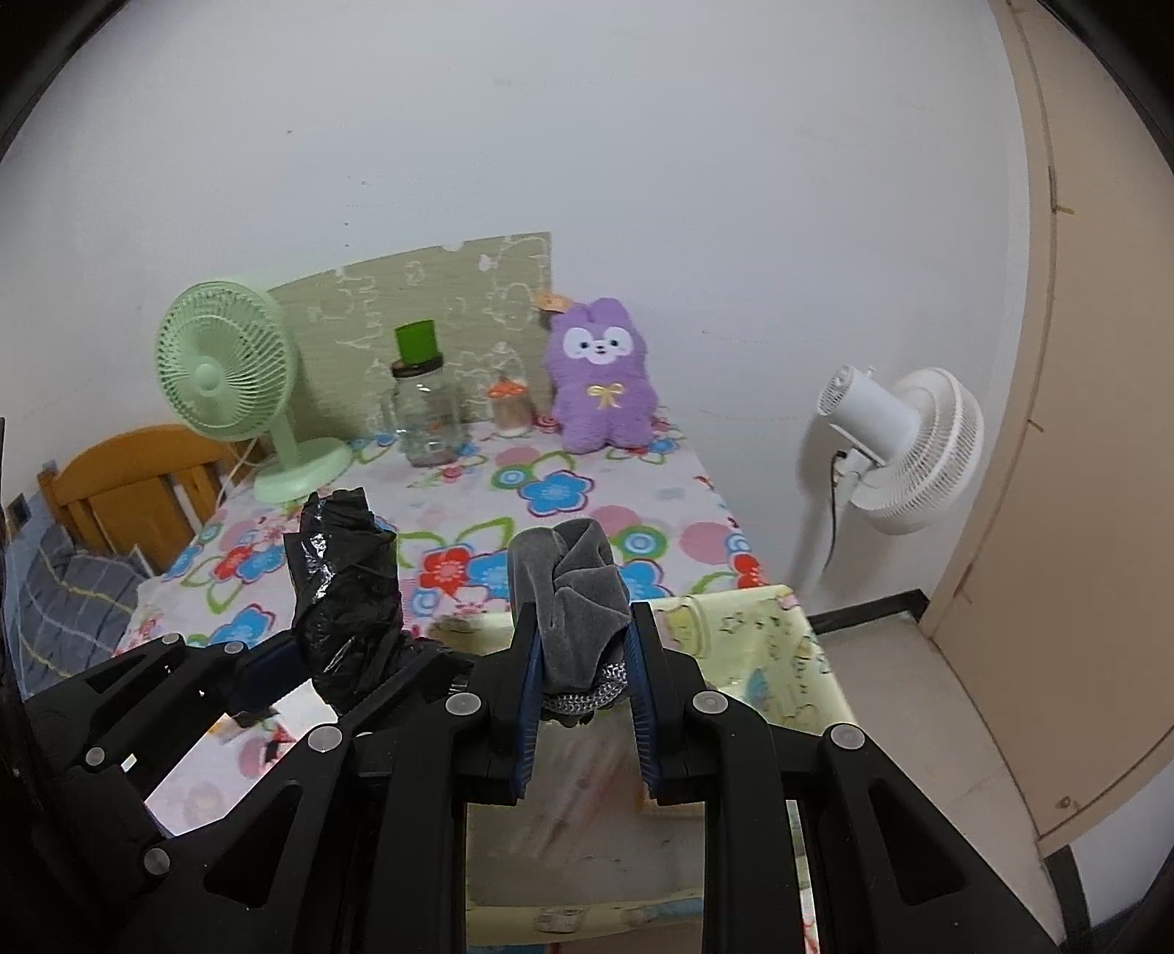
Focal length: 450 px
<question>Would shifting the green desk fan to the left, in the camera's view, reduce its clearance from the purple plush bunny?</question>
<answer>No</answer>
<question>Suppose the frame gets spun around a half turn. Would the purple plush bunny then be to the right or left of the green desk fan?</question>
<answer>Left</answer>
